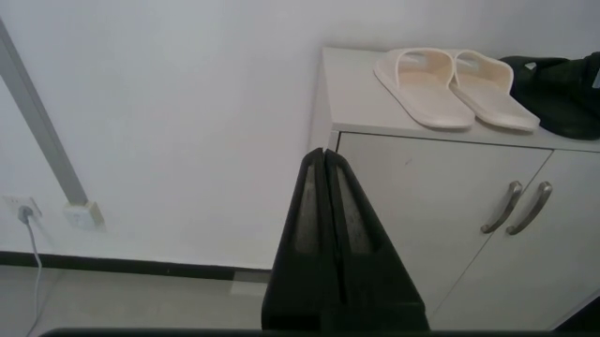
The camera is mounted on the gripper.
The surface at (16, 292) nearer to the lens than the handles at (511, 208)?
no

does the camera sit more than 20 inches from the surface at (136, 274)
yes

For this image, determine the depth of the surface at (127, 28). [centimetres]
51.2

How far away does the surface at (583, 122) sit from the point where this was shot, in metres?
0.337

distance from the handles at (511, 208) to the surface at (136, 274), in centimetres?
93.7

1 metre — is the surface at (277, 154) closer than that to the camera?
yes

